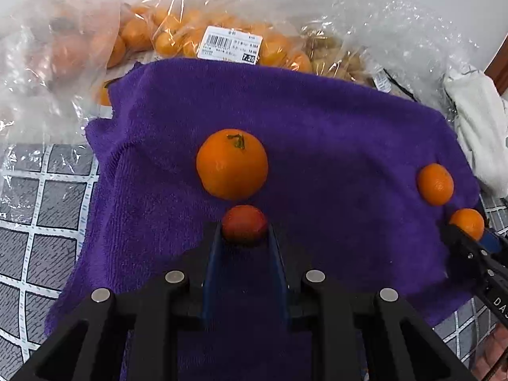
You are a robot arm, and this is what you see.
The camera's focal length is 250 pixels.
Operator: If I nudge the loose mandarin near (436, 184) away from the stem near (239, 142), which way does it travel in the photo, right or left?
Robot: right
Operator: Would turning the camera to the left make the loose mandarin near (436, 184) drift toward the edge of the frame?
Robot: yes
Operator: After rotating the image 180 degrees, would the stem near (239, 142) be shown higher than the small red fruit near (244, 222)?
Robot: no
